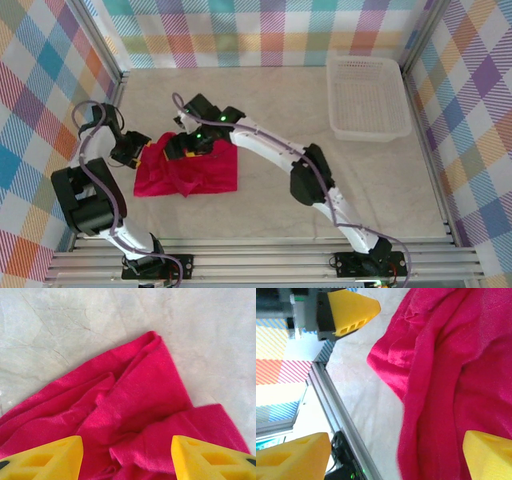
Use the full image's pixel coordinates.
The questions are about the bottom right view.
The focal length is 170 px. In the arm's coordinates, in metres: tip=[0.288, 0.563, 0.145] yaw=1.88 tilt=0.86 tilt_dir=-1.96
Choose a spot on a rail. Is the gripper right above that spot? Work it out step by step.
Rail: pixel (338, 414)
Spot straight below the gripper: (462, 415)
Gap right in the image ~ -0.292 m
Gap up in the image ~ -0.037 m
Image right, in the arm's axes = (cos(yaw), sin(yaw)) = (cos(1.88), sin(1.88)) = (-0.304, 0.953)
Image up, in the arm's axes = (-sin(yaw), cos(yaw)) = (-0.953, -0.304)
Move = gap right * image right + gap up * image up = -0.292 * (-0.304, 0.953) + (-0.037) * (-0.953, -0.304) = (0.124, -0.267) m
Target = tip + move = (0.288, 0.563) + (0.124, -0.267) = (0.412, 0.296) m
Length of the move = sqrt(0.124**2 + (-0.267)**2) = 0.294 m
Lined up (within 0.02 m)? 0.294 >= 0.02, so no
